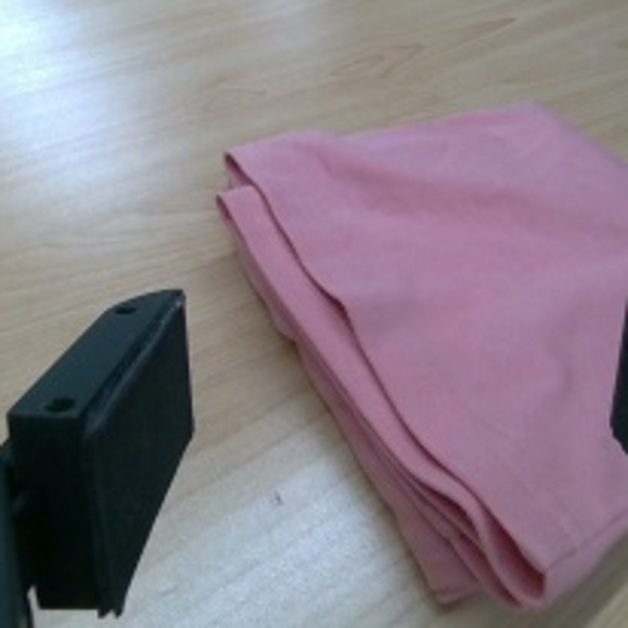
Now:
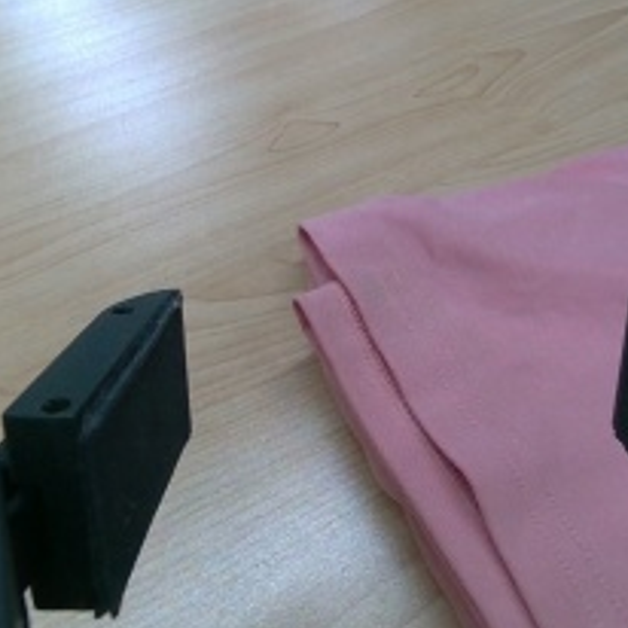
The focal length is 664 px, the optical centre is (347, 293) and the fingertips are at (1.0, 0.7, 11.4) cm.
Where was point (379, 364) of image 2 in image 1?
[282, 239]
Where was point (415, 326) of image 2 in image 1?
[313, 216]
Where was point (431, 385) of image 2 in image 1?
[322, 254]
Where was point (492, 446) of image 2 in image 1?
[366, 290]
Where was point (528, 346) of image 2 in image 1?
[403, 234]
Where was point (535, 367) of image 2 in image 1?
[406, 247]
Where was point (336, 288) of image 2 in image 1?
[251, 189]
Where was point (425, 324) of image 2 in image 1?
[321, 215]
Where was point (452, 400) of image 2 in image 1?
[339, 264]
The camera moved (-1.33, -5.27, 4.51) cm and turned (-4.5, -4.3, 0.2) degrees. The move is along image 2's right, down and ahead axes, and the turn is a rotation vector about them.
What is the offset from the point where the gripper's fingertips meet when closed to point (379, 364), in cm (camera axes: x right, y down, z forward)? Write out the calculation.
Same point in image 1: (282, 239)
Lens distortion: small
With the camera's turn undone = (282, 239) rotated by (4.5, 4.3, -0.2) degrees = (331, 187)
Parallax in y = 187 - 364 = -177 px
Pixels from centre = 187 - 293 = -106 px
Depth = (focal length · move down - pixels from centre · move ahead) / parallax = (664 · (-5.27) - (-106) · 4.51) / (-177) = (-3499.28 - (-478.06)) / (-177) = -3021.22 / (-177) = 17.1 cm
Right of the camera = (x - centre x) · depth / focal length = (379 - 347) · 17.1 / 664 = 0.8 cm
Down from the camera = (y - centre y) · depth / focal length = (364 - 293) · 17.1 / 664 = 1.8 cm
Offset = (right, down, depth) - fingertips = (0.8, 1.8, 17.1) - (1.0, 0.7, 11.4) = (-0.2, 1.1, 5.7) cm
Would closing now pinch that exact spot? no
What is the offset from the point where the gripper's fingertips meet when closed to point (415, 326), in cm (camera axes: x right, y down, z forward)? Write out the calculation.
Same point in image 1: (313, 216)
Lens distortion: small
With the camera's turn undone = (313, 216) rotated by (4.5, 4.3, -0.2) degrees = (362, 163)
Parallax in y = 163 - 326 = -163 px
Pixels from centre = 163 - 293 = -130 px
Depth = (focal length · move down - pixels from centre · move ahead) / parallax = (664 · (-5.27) - (-130) · 4.51) / (-163) = (-3499.28 - (-586.3)) / (-163) = -2912.98 / (-163) = 17.9 cm
Right of the camera = (x - centre x) · depth / focal length = (415 - 347) · 17.9 / 664 = 1.8 cm
Down from the camera = (y - centre y) · depth / focal length = (326 - 293) · 17.9 / 664 = 0.9 cm
Offset = (right, down, depth) - fingertips = (1.8, 0.9, 17.9) - (1.0, 0.7, 11.4) = (0.8, 0.2, 6.5) cm
Would closing now pinch that exact spot? no
